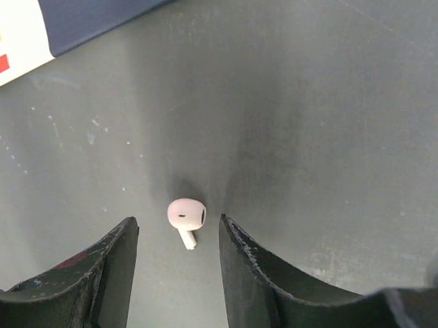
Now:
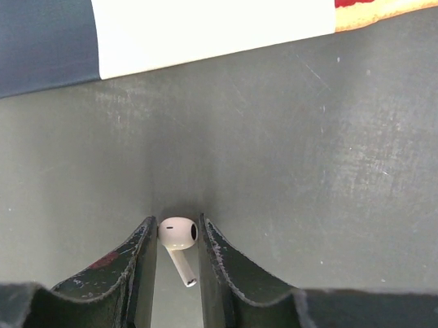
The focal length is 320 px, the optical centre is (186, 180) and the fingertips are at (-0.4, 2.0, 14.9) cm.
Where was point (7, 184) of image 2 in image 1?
[135, 128]
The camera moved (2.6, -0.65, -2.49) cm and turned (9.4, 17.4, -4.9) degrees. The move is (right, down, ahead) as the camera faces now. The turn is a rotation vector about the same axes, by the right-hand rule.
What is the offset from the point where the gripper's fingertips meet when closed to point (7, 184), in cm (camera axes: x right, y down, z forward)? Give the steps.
In image 1: (135, 128)
Lens distortion: small, but the point shifts too little to triangulate reliably
Depth ~ 16.6 cm
Right of the camera = (x - centre x) * depth / focal length = (7 - 186) * 16.6 / 320 = -9.3 cm
Down from the camera = (y - centre y) * depth / focal length = (184 - 180) * 16.6 / 320 = 0.2 cm
Offset = (right, down, depth) - fingertips = (-9.3, 0.2, 16.6) - (-0.4, 2.0, 14.9) = (-8.9, -1.8, 1.7) cm
If I closed now, would that point be between the fingertips? no
